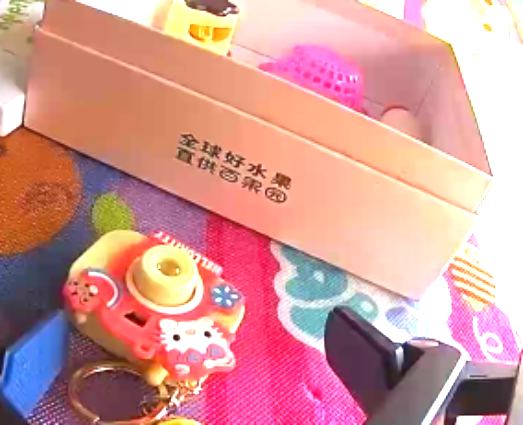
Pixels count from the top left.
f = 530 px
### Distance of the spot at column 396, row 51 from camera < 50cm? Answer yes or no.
Yes.

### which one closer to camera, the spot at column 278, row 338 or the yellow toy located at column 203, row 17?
The spot at column 278, row 338.

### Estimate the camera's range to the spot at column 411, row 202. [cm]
21cm.

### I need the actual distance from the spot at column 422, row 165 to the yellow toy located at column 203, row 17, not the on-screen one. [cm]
18cm.

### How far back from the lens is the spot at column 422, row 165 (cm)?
20cm.

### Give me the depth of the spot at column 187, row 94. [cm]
20cm.

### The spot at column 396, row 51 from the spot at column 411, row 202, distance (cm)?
19cm.

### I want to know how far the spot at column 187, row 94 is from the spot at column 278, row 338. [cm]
10cm.

